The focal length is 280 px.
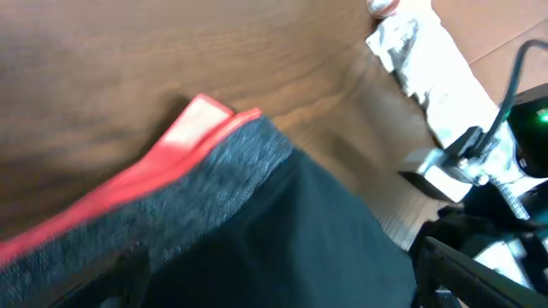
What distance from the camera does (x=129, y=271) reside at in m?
0.08

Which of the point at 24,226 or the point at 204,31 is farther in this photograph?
the point at 204,31

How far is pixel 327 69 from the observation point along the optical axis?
34.3 centimetres

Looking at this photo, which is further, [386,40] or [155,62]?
[386,40]

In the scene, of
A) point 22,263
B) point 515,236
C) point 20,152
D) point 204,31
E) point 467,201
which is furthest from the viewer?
point 204,31

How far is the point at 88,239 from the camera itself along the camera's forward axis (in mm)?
134

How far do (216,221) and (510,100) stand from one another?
246 millimetres

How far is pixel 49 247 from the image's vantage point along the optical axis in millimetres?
125

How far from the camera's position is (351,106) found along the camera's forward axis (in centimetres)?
34.1

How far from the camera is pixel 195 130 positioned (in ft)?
0.65

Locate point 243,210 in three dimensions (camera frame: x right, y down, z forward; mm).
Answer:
(-23, 38, 193)

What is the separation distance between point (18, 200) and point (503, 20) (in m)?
0.83

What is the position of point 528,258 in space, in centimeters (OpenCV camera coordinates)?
(16.3, 6.7, 17.8)

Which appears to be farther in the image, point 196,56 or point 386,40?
point 386,40

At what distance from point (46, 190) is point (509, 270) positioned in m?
0.28

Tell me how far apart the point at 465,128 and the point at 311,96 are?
31.6 cm

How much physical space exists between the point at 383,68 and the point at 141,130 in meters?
0.38

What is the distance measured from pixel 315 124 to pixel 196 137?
13.5 cm

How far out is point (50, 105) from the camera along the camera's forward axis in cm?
15.8

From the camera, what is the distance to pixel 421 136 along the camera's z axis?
423mm

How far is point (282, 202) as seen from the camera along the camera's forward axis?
0.21 meters

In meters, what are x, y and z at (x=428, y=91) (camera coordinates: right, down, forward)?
(0.246, -0.102, 0.446)

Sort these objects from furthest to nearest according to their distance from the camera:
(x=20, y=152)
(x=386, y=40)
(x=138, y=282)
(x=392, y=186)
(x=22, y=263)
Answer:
(x=386, y=40) → (x=392, y=186) → (x=20, y=152) → (x=22, y=263) → (x=138, y=282)
